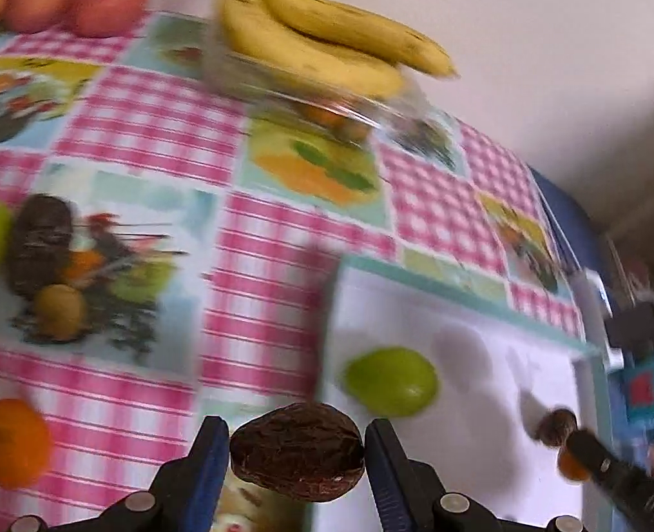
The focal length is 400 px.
Prompt: What's the as-the-crow-flies distance from the point at (86, 26) to the point at (64, 43)? Report lengths in cm. No need to be exact. Spell it out.
Response: three centimetres

Prompt: How far away does the point at (64, 43) sit from the point where this was shot? Report lengths in cm. No need to be exact. Spell it out.
Response: twenty-six centimetres

Prompt: What distance is the point at (264, 97) from the camera at? Report lengths in cm. No need to be exact. Spell it out.
Response: twenty-nine centimetres

Prompt: How much distance separates the camera from the point at (336, 60)? Report lengths in cm. No need to be exact. Spell it out.
Response: twenty-seven centimetres

Prompt: Give me the depth of the point at (86, 26). Report lengths in cm. No need to be exact. Spell it out.
Response: twenty-six centimetres

Prompt: What's the range from the camera to the point at (42, 275)? Report lengths in cm. No need to be exact. Spell it out.
Response: sixteen centimetres

Prompt: I'd like the distance from the camera to the point at (148, 325). Report lengths in cm. No need to be exact. Spell it out.
Response: eighteen centimetres

